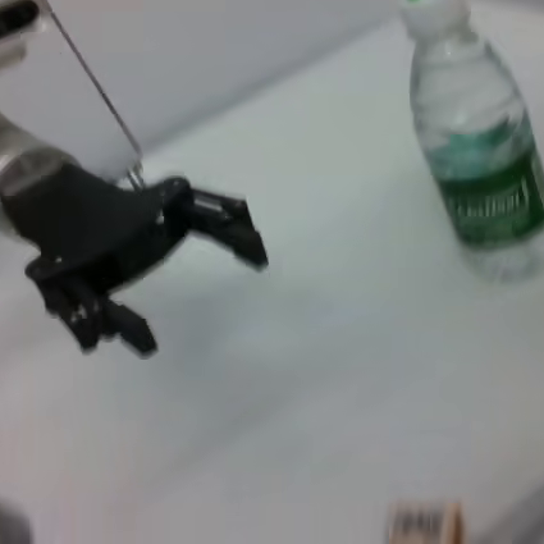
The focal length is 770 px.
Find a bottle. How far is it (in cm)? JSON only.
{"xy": [474, 128], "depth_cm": 40.0}
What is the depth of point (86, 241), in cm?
39.4
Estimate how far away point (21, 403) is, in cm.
55.2
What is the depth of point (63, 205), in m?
0.418
